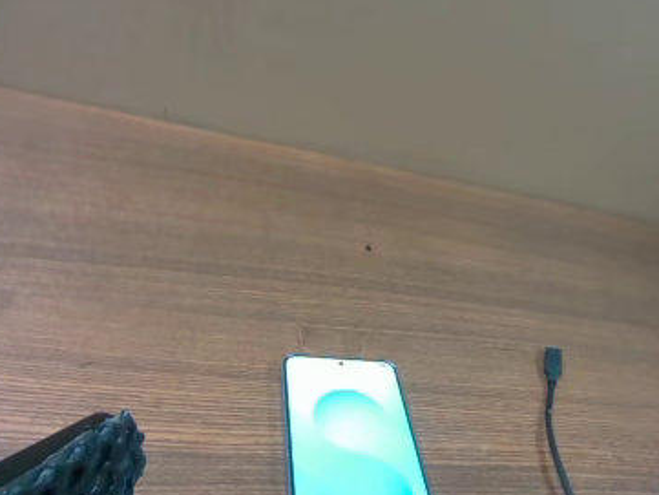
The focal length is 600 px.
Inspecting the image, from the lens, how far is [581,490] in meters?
0.32

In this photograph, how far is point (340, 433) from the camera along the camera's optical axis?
318 mm

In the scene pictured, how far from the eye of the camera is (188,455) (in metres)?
0.29

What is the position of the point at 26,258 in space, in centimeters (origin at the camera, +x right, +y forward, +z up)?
(-18.1, 38.5, -0.6)

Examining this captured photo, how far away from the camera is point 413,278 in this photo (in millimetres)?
468

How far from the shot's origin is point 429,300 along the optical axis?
44.9 cm

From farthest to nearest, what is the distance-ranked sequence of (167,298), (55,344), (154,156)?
(154,156)
(167,298)
(55,344)

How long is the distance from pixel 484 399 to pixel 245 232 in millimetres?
218

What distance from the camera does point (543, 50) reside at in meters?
0.58

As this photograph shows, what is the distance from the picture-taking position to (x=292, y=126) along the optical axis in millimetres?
614

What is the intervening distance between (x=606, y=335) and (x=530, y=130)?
0.869 ft

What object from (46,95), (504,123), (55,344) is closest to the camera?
(55,344)

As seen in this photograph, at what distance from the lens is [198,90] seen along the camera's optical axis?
58.9 centimetres

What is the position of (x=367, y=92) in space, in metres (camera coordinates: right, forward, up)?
(0.040, 0.599, 0.158)

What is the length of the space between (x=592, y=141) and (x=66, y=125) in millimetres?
537

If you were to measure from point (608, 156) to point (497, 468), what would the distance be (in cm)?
47.1

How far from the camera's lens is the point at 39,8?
54.0cm

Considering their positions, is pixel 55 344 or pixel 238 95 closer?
pixel 55 344

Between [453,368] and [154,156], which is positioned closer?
[453,368]

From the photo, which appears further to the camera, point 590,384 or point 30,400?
point 590,384

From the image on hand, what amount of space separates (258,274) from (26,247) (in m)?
0.14

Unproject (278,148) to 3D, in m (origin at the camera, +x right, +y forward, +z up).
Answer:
(-0.049, 0.608, 0.099)

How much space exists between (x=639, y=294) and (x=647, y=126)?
0.22 metres
